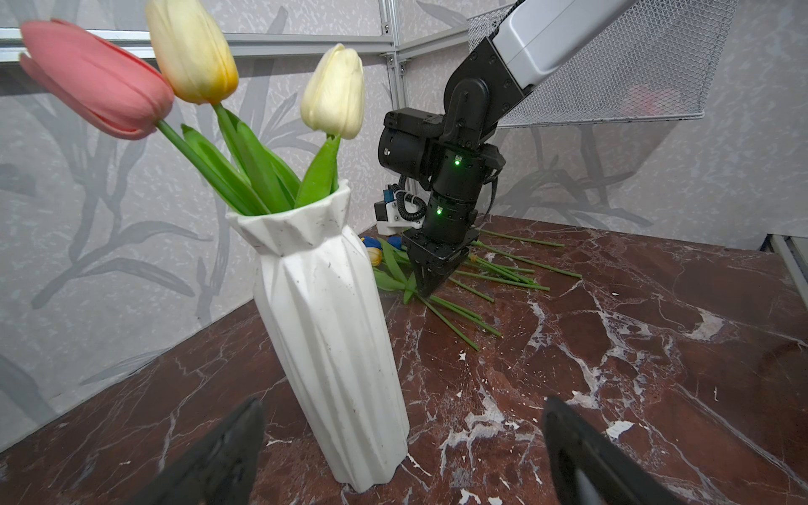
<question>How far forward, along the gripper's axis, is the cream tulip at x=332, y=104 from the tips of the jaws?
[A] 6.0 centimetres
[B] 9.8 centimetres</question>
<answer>B</answer>
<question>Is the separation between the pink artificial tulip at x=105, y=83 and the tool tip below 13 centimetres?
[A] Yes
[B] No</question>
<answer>B</answer>
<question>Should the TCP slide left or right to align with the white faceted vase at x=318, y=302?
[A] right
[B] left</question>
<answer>B</answer>
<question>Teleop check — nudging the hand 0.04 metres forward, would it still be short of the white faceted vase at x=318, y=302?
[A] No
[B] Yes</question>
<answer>B</answer>
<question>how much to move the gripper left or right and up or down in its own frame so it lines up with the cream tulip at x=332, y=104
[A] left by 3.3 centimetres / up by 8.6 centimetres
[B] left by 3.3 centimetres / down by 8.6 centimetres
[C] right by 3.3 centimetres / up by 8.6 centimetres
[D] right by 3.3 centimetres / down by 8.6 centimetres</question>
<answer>A</answer>
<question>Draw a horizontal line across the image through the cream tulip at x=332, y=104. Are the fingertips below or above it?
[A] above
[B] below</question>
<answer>B</answer>
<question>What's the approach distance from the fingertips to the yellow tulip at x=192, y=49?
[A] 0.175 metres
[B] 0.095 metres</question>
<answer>B</answer>
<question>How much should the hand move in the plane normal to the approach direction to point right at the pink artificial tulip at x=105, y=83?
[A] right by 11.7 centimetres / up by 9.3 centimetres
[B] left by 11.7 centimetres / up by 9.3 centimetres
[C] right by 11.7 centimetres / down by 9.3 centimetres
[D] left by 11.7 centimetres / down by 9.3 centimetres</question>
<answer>B</answer>
